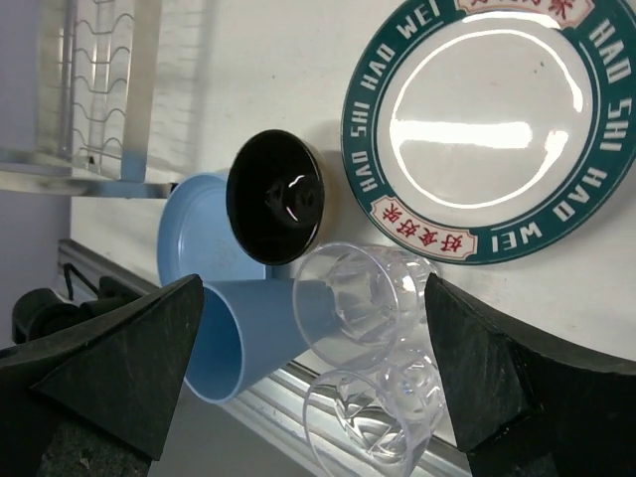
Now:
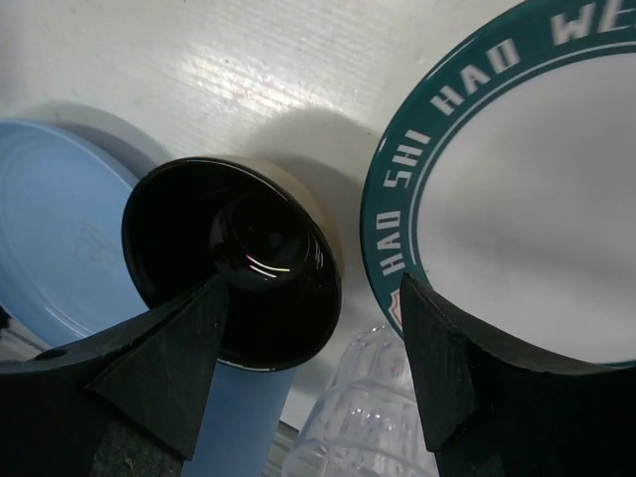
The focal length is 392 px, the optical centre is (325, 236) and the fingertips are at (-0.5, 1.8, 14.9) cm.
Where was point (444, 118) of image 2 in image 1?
[372, 92]
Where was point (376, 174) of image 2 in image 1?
[345, 130]
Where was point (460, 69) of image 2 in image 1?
[368, 64]
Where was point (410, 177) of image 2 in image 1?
[366, 129]
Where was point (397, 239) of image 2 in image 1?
[369, 169]
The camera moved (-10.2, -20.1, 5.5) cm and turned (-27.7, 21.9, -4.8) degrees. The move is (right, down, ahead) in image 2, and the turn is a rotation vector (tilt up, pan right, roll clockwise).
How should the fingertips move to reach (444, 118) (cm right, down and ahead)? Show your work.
In image 1: (372, 92)
Lens distortion: small
Without the rotation = (372, 92) rotated by (27.7, -21.9, 4.8) degrees = (232, -208)
Shift in y = -208 - 118 = -326 px
Pixels from centre = -208 - 236 = -444 px
Depth = (focal length * move down - pixels from centre * move ahead) / shift = (392 * (-20.1) - (-444) * 5.5) / (-326) = (-7879.2 - (-2442)) / (-326) = -5437.2 / (-326) = 16.7 cm
Right of the camera = (x - centre x) * depth / focal length = (444 - 325) * 16.7 / 392 = 5.1 cm
Down from the camera = (y - centre y) * depth / focal length = (118 - 236) * 16.7 / 392 = -5.0 cm
Offset = (right, down, depth) - fingertips = (5.1, -5.0, 16.7) - (-0.5, 1.8, 14.9) = (5.6, -6.8, 1.8) cm
Between the fingers? no
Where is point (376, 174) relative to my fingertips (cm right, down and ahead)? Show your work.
In image 1: (345, 130)
Lens distortion: small
Without the rotation = (345, 130) rotated by (27.7, -21.9, 4.8) degrees = (191, -151)
Shift in y = -151 - 174 = -325 px
Pixels from centre = -151 - 236 = -387 px
Depth = (focal length * move down - pixels from centre * move ahead) / shift = (392 * (-20.1) - (-387) * 5.5) / (-325) = (-7879.2 - (-2128.5)) / (-325) = -5750.7 / (-325) = 17.7 cm
Right of the camera = (x - centre x) * depth / focal length = (376 - 325) * 17.7 / 392 = 2.3 cm
Down from the camera = (y - centre y) * depth / focal length = (174 - 236) * 17.7 / 392 = -2.8 cm
Offset = (right, down, depth) - fingertips = (2.3, -2.8, 17.7) - (-0.5, 1.8, 14.9) = (2.8, -4.6, 2.8) cm
Between the fingers? no
